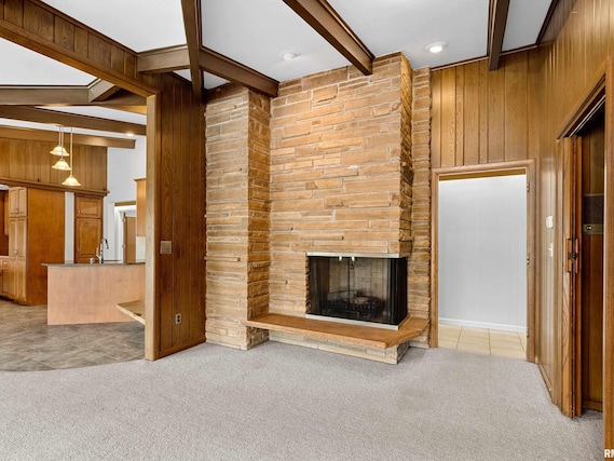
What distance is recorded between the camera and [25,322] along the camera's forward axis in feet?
16.3

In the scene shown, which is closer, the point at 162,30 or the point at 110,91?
the point at 162,30

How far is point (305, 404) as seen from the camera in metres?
2.54

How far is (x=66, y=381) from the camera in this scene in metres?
2.84

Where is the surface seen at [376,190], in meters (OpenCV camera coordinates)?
(0.64, -0.37, 3.47)

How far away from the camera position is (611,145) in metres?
1.65

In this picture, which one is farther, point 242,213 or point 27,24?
point 242,213

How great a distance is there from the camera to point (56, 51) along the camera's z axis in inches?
102

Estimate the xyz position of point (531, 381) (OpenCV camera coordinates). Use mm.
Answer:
(1756, 1185, 2989)

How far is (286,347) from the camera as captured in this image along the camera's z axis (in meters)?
3.83

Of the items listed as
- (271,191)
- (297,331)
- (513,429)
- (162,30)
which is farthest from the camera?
(271,191)

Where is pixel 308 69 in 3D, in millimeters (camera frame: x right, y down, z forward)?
(7, -1601, 3716)

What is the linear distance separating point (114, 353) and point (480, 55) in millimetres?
4500

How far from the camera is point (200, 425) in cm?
223

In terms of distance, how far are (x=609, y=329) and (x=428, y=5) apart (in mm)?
2333

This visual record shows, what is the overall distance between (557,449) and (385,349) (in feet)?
4.52

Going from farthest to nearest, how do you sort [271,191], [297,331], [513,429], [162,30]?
[271,191], [297,331], [162,30], [513,429]

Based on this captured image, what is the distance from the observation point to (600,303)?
8.08 feet

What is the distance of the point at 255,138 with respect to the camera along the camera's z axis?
3.86 meters

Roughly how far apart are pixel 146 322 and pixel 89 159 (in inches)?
202

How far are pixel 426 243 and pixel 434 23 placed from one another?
193 centimetres

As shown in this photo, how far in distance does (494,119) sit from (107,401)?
13.0ft
